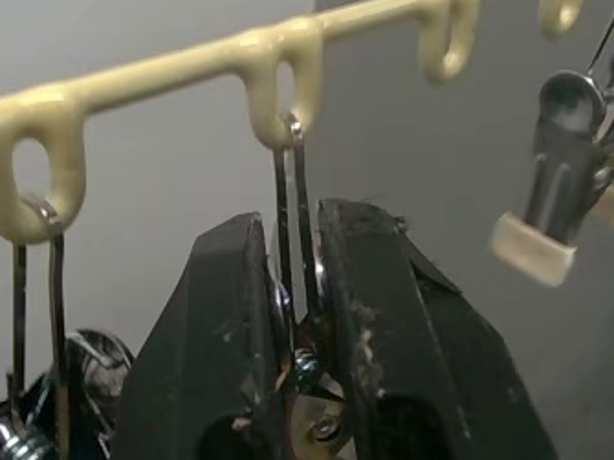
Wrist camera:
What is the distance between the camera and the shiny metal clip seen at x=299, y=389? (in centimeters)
9.3
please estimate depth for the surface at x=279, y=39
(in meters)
0.091
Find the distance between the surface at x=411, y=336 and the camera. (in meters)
0.073
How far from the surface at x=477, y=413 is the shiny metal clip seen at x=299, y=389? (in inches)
1.2
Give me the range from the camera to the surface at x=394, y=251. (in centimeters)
8.6
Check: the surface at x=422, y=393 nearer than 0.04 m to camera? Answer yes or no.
No.
